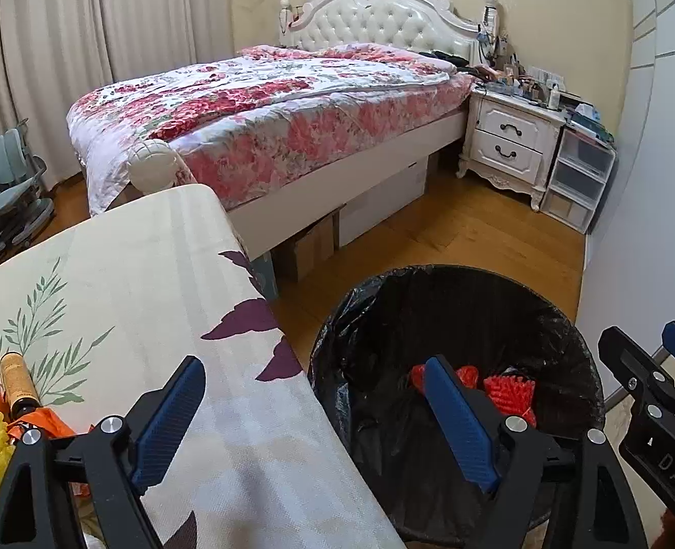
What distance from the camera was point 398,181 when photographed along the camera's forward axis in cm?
129.0

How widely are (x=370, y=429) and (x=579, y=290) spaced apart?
4.278 feet

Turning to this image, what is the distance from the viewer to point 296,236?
96.8 cm

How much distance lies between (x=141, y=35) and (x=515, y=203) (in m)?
3.112

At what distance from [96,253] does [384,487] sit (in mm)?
319

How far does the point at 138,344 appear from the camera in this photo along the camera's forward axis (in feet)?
0.540

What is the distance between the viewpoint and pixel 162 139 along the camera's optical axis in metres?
0.511

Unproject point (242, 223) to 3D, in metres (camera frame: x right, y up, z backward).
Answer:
(-0.225, 0.122, -0.719)

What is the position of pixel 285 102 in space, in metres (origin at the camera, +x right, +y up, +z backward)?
(-0.120, 0.419, -0.682)

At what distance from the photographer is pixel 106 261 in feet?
0.728

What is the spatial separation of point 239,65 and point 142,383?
223.7cm

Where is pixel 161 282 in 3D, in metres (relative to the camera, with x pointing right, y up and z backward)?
(-0.128, -0.006, -0.205)

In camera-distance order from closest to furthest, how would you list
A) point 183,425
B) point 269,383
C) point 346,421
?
1. point 183,425
2. point 269,383
3. point 346,421

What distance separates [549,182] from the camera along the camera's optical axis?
1375mm

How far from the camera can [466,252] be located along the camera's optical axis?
1.234 metres

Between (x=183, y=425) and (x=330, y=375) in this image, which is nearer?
(x=183, y=425)

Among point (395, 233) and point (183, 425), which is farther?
point (395, 233)

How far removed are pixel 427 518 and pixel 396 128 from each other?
111.6 centimetres

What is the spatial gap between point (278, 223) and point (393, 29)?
1866mm

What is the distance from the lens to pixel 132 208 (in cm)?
28.6

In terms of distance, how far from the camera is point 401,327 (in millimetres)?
324

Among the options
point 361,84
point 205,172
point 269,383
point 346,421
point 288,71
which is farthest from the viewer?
point 288,71
